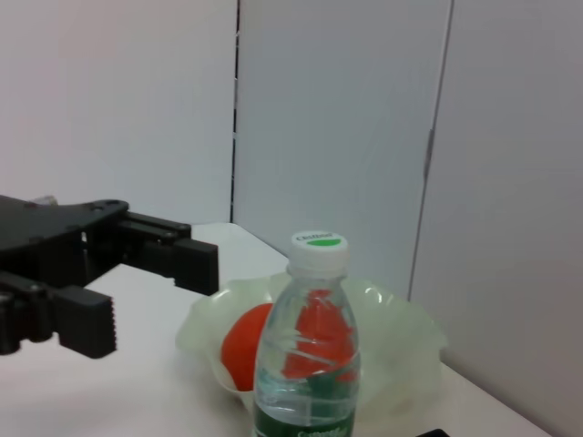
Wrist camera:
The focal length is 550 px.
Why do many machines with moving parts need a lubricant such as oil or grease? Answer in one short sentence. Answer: It reduces friction and wear between the parts that rub together.
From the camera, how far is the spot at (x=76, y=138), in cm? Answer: 75.0 cm.
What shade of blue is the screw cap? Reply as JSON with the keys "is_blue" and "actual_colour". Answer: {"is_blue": false, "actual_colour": "white with a green mark on top"}
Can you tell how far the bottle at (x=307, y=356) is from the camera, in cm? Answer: 28.4 cm.
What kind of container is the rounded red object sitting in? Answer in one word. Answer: Bowl
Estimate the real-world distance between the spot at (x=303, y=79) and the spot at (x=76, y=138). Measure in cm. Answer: 32.0 cm.
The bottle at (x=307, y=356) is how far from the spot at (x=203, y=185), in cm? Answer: 60.0 cm.
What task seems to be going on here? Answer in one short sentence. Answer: A black gripper seems to be reaching for a plastic bottle to pick it up.
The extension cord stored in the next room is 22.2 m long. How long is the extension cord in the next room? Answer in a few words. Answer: 22.2 m long
